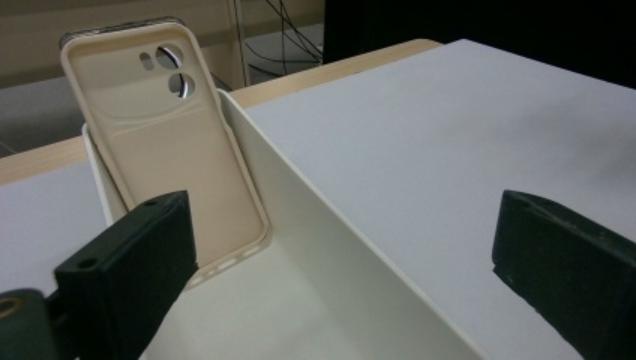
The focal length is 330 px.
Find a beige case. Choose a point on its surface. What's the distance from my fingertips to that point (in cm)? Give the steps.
Where the fingertips would meet: pixel (345, 202), depth: about 11.4 cm
Beige case: pixel (135, 69), depth: about 21.6 cm
Ahead = object depth - fingertip depth = 21.6 - 11.4 = 10.2 cm
Right of the fingertips: about -13.1 cm
Down from the fingertips: about -8.1 cm
Total distance = sqrt(ahead^2 + right^2 + down^2) = sqrt(10.2^2 + (-13.1)^2 + (-8.1)^2) = 18.5 cm
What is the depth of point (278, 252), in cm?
24.9
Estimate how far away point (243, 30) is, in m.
1.621
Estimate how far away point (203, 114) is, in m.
0.236
